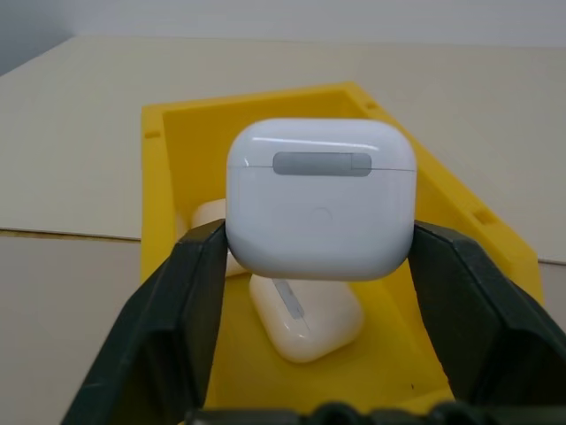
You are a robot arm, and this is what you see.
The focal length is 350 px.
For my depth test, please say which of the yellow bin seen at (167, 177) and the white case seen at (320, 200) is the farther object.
The yellow bin is more distant.

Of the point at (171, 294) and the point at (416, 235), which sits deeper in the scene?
The point at (416, 235) lies farther out.

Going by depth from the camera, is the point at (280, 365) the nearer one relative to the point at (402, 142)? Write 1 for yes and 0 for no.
0

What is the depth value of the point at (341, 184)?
It's about 89mm away.

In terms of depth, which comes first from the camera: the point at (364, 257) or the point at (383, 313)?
Closer: the point at (364, 257)

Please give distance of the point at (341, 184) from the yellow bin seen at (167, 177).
They're about 82mm apart.

